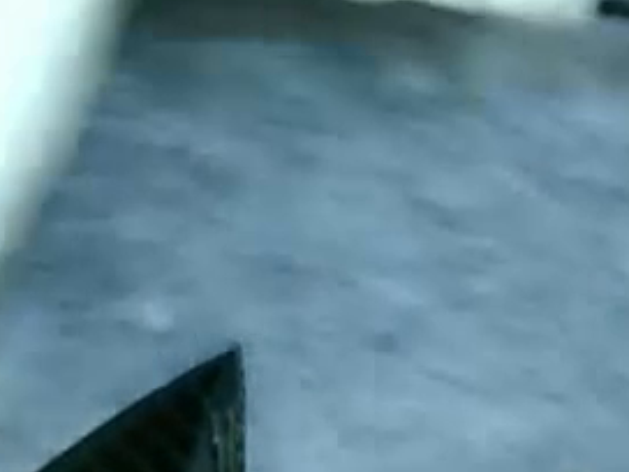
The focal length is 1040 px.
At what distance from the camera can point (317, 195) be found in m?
0.112

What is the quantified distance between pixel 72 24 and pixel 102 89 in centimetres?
2.6

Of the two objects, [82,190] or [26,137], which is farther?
[82,190]

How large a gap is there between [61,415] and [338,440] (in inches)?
1.27

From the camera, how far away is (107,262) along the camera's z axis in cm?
11.4

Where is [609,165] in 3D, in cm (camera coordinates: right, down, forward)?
(3.1, -0.7, 11.1)

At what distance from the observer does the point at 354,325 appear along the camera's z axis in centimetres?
11.6

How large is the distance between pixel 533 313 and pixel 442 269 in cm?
1.1

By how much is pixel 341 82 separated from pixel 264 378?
0.114 ft

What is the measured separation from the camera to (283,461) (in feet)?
0.399

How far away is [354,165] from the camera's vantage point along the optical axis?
111mm

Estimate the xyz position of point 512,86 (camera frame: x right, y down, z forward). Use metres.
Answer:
(0.020, -0.015, 0.108)

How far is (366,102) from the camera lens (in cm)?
10.9

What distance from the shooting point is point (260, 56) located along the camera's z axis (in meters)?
0.107

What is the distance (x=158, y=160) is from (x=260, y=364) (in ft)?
0.085

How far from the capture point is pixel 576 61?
10.7 cm

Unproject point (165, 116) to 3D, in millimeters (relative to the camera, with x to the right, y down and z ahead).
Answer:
(-16, -12, 109)

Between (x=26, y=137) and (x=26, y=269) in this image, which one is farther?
(x=26, y=269)

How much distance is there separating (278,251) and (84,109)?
0.084 ft

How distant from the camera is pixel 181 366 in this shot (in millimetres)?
118
